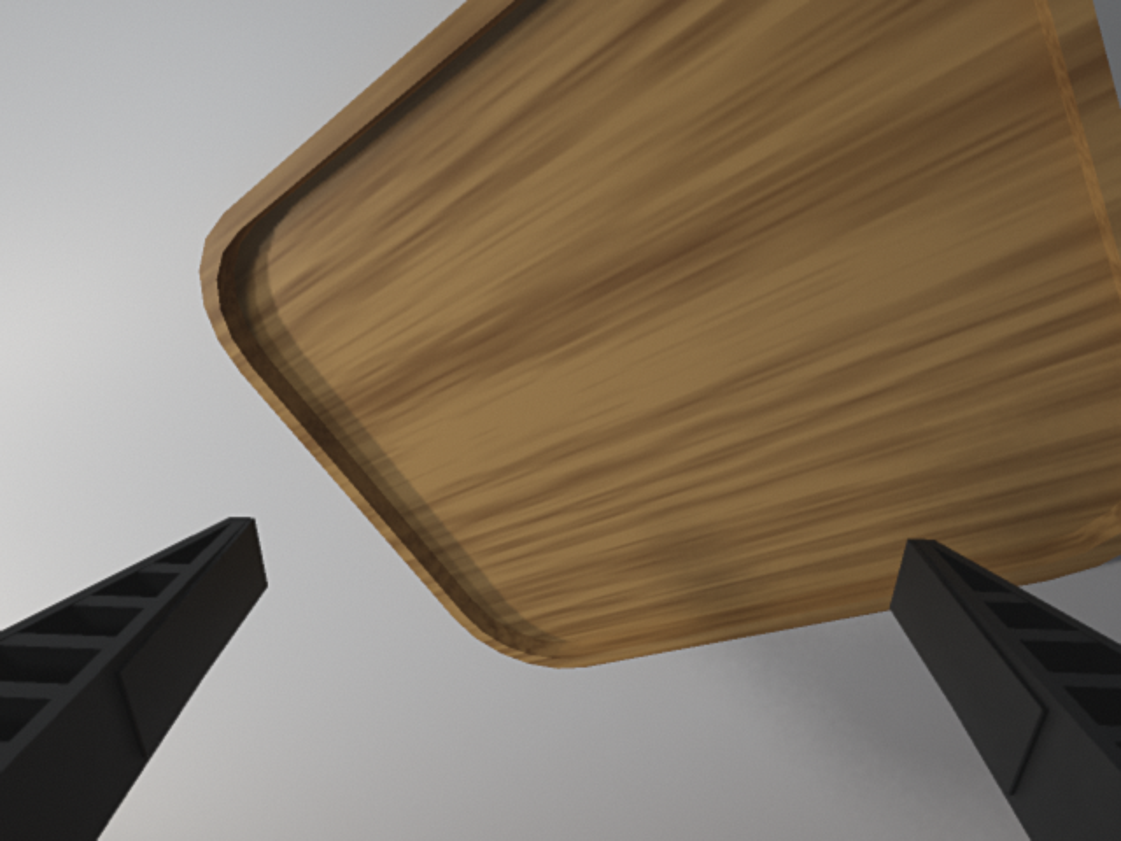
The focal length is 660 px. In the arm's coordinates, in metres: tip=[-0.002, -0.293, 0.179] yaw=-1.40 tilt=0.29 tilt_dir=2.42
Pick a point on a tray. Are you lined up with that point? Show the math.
Tray: pixel (701, 309)
Where the gripper would land: (664, 305)
Gap right in the image ≈ 0.009 m
Gap up in the image ≈ 0.000 m
Image right, in the arm's axes = (cos(yaw), sin(yaw)) = (cos(-1.40), sin(-1.40)) = (0.170, -0.985)
Image up, in the arm's axes = (-sin(yaw), cos(yaw)) = (0.985, 0.170)
Move = gap right × image right + gap up × image up = 0.009 × (0.170, -0.985) + 0.000 × (0.985, 0.170) = (0.002, -0.009) m
Target = tip + move = (-0.002, -0.293) + (0.002, -0.009) = (0.000, -0.302) m
Distance to move = √(0.002² + (-0.009)²) = 0.009 m
Lined up (within 0.02 m)? 0.009 < 0.02, so yes
